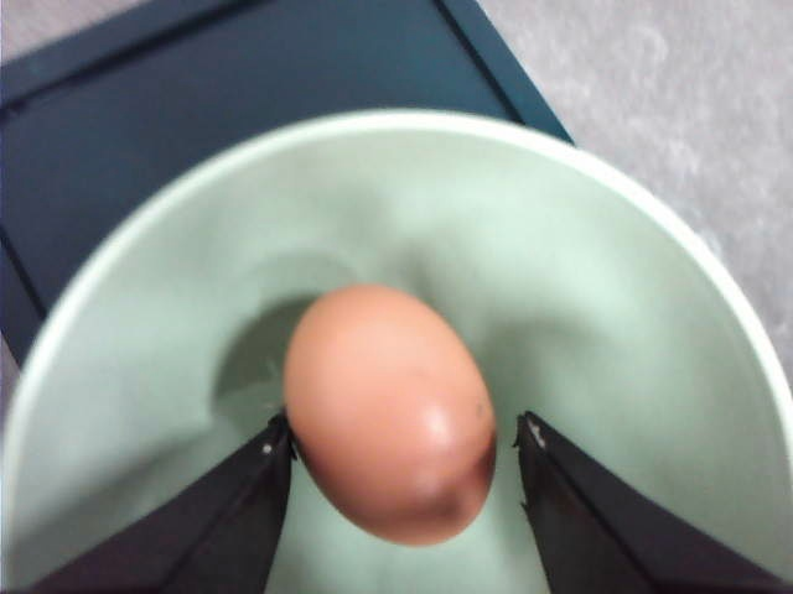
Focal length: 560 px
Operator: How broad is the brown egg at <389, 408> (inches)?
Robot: Approx. 1.5 inches.
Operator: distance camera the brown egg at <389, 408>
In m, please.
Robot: Approx. 0.102 metres.
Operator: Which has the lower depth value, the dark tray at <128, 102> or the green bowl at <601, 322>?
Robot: The green bowl.
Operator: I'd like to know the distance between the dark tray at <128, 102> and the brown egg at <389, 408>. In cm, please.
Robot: Approx. 12.9 centimetres.
